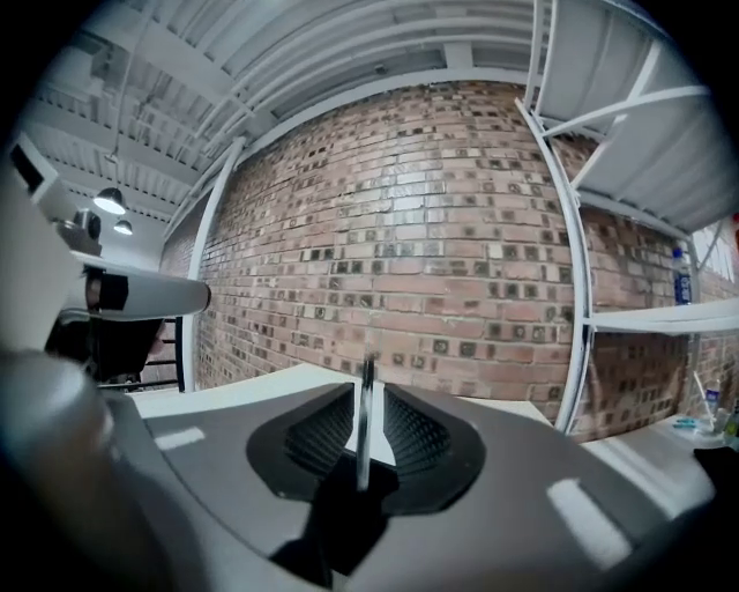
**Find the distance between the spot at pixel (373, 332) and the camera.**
575mm

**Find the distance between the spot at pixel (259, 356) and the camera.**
777mm

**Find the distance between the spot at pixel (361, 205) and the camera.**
659mm

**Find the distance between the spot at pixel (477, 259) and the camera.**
483mm

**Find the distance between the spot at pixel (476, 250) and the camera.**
487mm

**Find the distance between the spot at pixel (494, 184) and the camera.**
481mm

